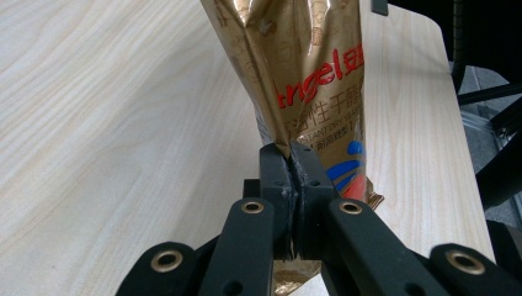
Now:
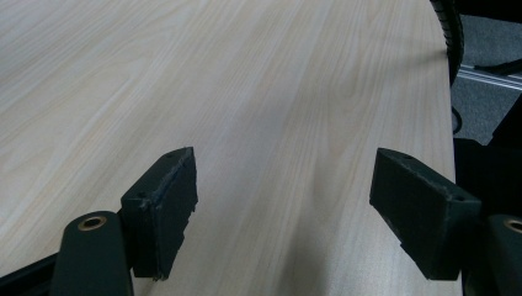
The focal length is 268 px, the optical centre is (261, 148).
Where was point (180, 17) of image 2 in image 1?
[193, 80]
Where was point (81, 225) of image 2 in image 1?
on the gripper
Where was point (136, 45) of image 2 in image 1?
[143, 118]
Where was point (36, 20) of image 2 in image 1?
out of view
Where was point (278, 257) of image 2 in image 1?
out of view
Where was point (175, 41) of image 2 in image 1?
[192, 116]
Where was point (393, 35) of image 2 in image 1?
[417, 122]
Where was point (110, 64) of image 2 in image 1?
[112, 148]
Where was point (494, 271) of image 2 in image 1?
on the gripper
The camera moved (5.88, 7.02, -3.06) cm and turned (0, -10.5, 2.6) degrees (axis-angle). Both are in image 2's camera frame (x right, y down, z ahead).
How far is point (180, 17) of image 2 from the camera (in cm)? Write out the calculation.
Same point in image 1: (193, 80)
Lens distortion: small
Without the rotation = (193, 80) rotated by (0, 10.5, -2.6) degrees = (241, 84)
Parallax in y = 84 − 17 = 67 px
Pixels from centre = 84 − 148 = -64 px
Depth = (focal length × move down − pixels from centre × move ahead) / parallax = (268 × 7.02 − (-64) × (-3.06)) / 67 = (1881.36 − 195.84) / 67 = 1685.52 / 67 = 25.2 cm
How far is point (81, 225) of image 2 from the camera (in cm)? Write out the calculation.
Same point in image 1: it moves with the camera, so can't triangulate
Estimated depth ≈ 6.4 cm
